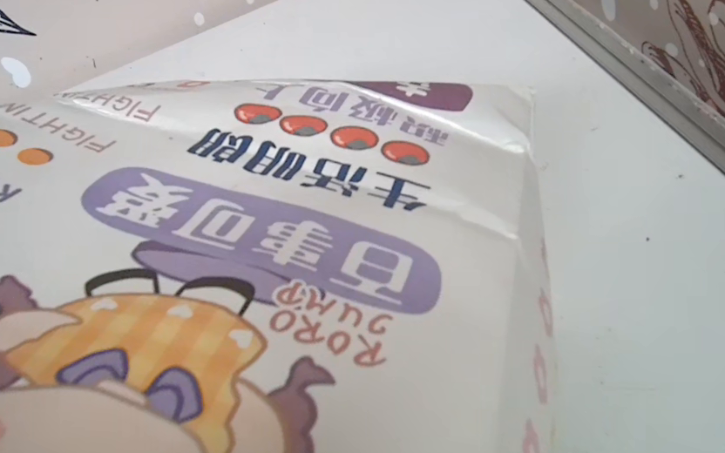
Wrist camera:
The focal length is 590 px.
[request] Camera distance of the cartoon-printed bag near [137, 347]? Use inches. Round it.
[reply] approx. 4in
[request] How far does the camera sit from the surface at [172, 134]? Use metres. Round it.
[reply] approx. 0.17m
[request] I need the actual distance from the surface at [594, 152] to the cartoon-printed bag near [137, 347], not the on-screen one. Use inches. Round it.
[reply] approx. 13in
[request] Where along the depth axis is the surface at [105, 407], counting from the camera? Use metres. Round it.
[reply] approx. 0.08m
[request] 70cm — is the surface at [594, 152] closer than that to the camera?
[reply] yep
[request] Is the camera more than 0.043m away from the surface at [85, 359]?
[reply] yep
